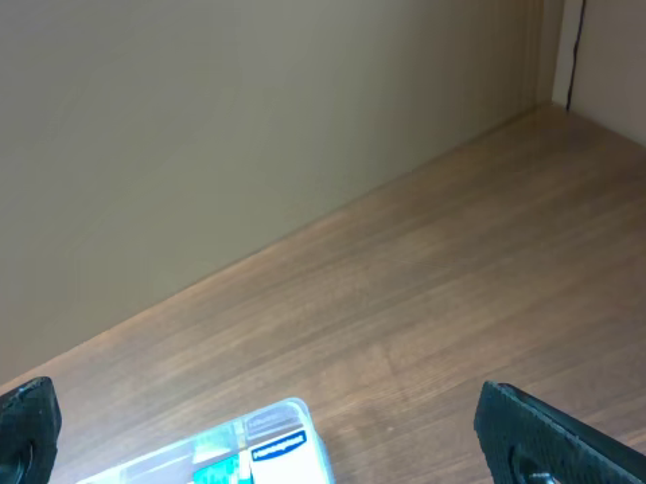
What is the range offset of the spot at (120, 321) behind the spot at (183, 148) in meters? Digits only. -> 0.181
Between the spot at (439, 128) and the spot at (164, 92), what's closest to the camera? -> spot at (164, 92)
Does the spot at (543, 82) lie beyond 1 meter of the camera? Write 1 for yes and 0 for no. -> 0
